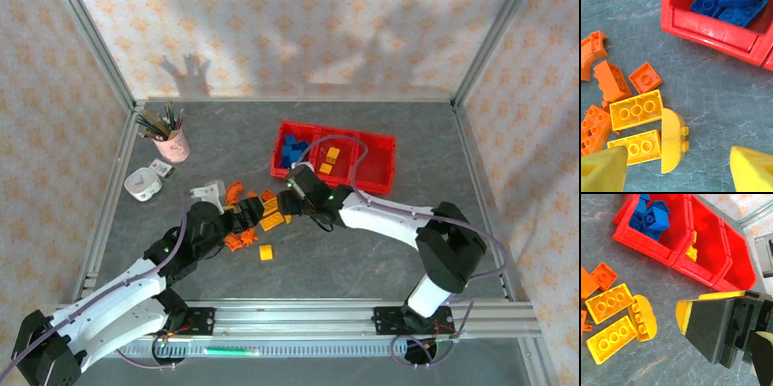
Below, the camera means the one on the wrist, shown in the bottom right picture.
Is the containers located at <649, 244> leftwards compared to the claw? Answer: yes
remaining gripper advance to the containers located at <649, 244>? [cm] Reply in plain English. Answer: Something like 23.2 centimeters.
